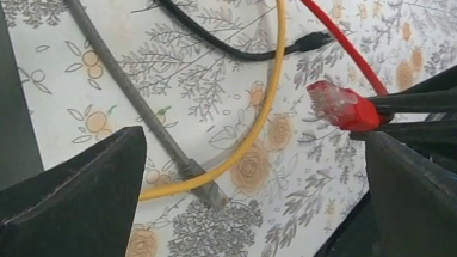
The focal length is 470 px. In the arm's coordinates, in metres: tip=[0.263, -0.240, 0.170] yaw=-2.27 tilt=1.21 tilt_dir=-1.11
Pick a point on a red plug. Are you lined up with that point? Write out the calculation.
Red plug: at (343, 108)
Spot straight below the gripper: (54, 145)
Gap right in the picture ≈ 0.024 m
Gap up in the picture ≈ 0.011 m
Picture right, in the arm's axes = (cos(yaw), sin(yaw)) = (cos(-2.27), sin(-2.27)) = (-0.644, -0.765)
Picture up, in the arm's axes = (-sin(yaw), cos(yaw)) = (0.765, -0.644)
Move = gap right × picture right + gap up × picture up = 0.024 × (-0.644, -0.765) + 0.011 × (0.765, -0.644) = (-0.007, -0.025) m
Target = tip + move = (0.263, -0.240) + (-0.007, -0.025) = (0.256, -0.265) m
Distance to move = √((-0.007)² + (-0.025)²) = 0.026 m
Lined up (within 0.02 m)? 0.026 ≥ 0.02, so no
